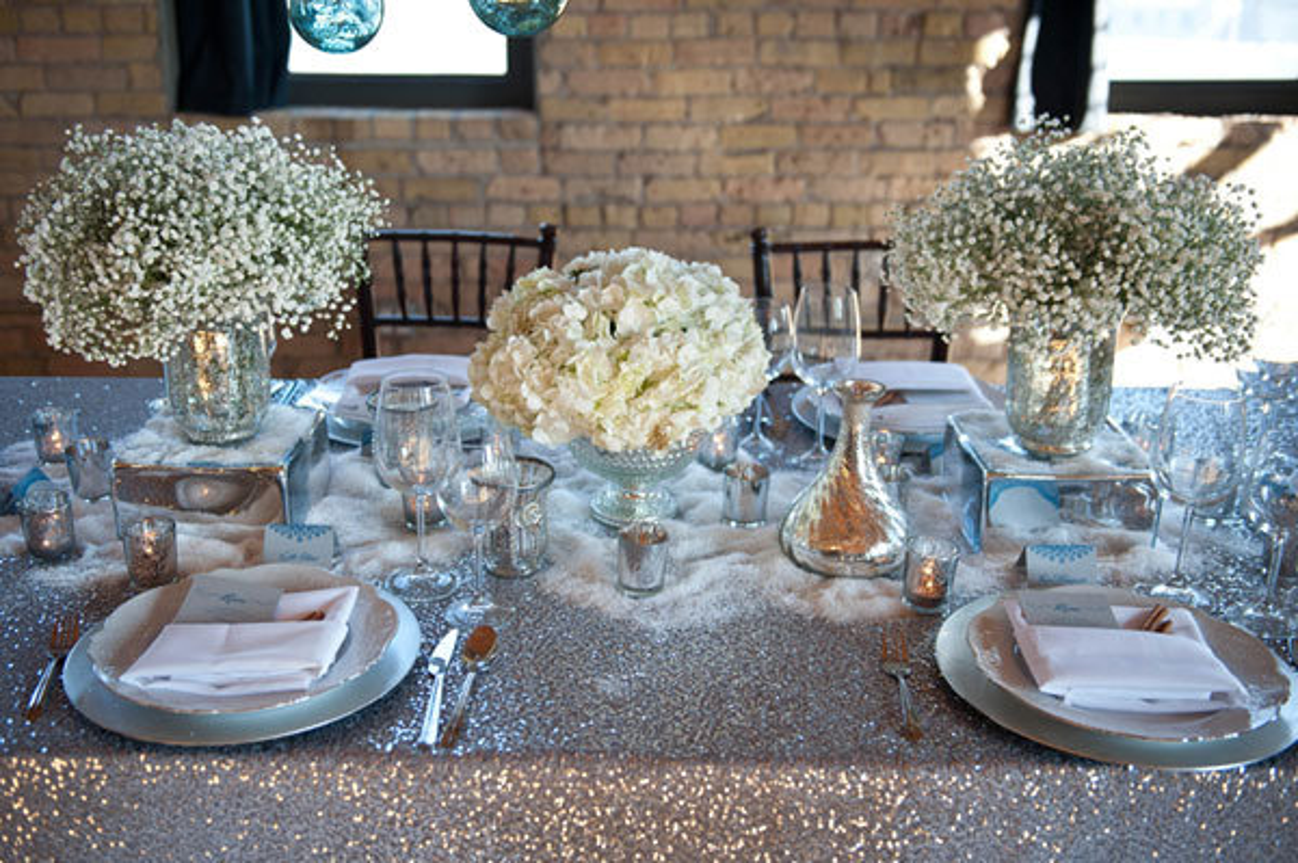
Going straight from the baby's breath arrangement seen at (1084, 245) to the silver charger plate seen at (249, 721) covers 1.0 m.
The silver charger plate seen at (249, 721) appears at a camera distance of 1.6 m.
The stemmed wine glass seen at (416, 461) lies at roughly 1.9 m from the camera.
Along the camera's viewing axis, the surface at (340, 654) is 1.7 m out.
